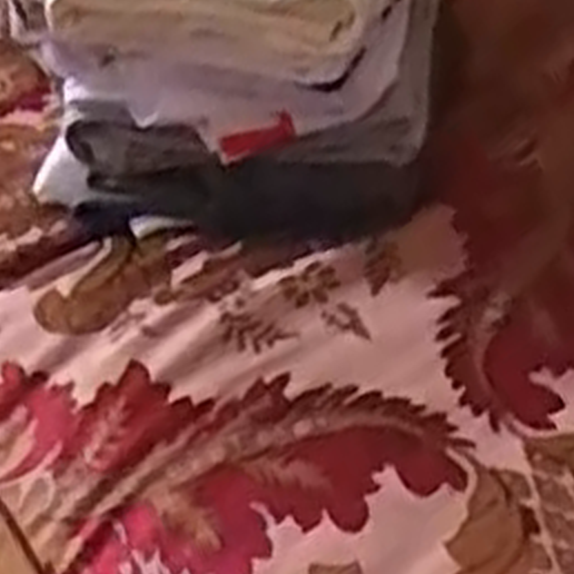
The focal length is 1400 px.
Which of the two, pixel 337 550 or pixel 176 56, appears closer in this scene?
pixel 337 550

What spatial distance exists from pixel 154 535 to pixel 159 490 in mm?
19

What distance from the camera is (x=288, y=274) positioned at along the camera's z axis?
623 millimetres

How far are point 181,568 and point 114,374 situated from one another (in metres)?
0.104

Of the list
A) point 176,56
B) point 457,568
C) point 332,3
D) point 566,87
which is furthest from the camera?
point 566,87

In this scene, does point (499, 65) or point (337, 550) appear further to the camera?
point (499, 65)

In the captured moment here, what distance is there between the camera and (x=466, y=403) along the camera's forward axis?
551mm

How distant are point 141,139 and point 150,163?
1.3 centimetres

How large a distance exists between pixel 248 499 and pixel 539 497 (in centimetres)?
10.7

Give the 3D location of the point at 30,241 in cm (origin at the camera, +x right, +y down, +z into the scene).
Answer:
(-12.7, -2.3, 68.9)

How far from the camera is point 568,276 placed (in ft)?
2.043

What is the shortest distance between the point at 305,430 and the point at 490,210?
0.172 m

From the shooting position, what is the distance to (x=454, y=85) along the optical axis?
2.437 ft

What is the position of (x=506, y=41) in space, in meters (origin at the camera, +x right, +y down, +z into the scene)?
(0.125, -0.140, 0.793)

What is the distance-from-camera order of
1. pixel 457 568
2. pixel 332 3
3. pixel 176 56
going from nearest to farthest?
pixel 457 568 → pixel 332 3 → pixel 176 56

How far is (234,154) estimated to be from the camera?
658 mm

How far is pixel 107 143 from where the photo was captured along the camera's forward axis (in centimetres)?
67.0

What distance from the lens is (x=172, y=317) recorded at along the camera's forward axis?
616 mm

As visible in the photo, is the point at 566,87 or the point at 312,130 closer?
the point at 312,130

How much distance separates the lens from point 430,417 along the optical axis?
54.4 centimetres

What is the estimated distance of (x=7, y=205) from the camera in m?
0.710

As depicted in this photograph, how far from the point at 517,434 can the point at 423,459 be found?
3.8 centimetres

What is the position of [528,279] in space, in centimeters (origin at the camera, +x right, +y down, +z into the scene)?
(10.7, -0.4, 62.6)
